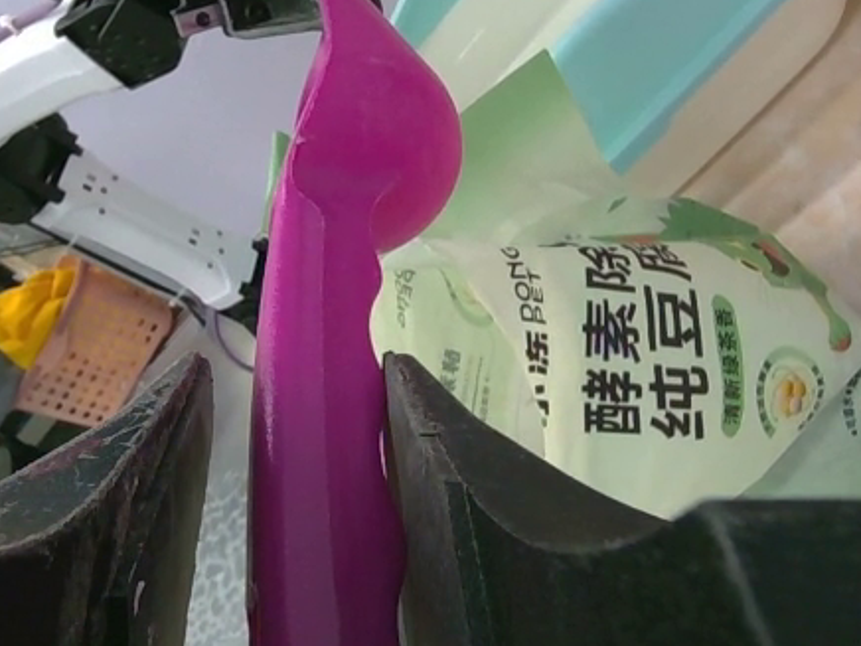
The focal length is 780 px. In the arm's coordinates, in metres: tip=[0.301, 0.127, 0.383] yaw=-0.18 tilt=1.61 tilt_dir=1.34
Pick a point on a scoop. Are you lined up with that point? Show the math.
Scoop: pixel (370, 174)
Spot straight below the gripper: (300, 366)
Offset right in the image: about 0.013 m
Offset up in the image: about 0.052 m
Image right, in the arm's axes = (cos(yaw), sin(yaw)) = (cos(-0.18), sin(-0.18)) = (0.984, -0.179)
Image up, in the arm's axes = (-sin(yaw), cos(yaw)) = (0.179, 0.984)
Move = offset right * image right + offset up * image up = 0.013 * (0.984, -0.179) + 0.052 * (0.179, 0.984) = (0.022, 0.049) m
Goal = tip + move = (0.301, 0.127) + (0.022, 0.049) = (0.323, 0.176) m
Length of the move = sqrt(0.022^2 + 0.049^2) = 0.054 m
Lined up (within 0.02 m)? 0.054 >= 0.02, so no
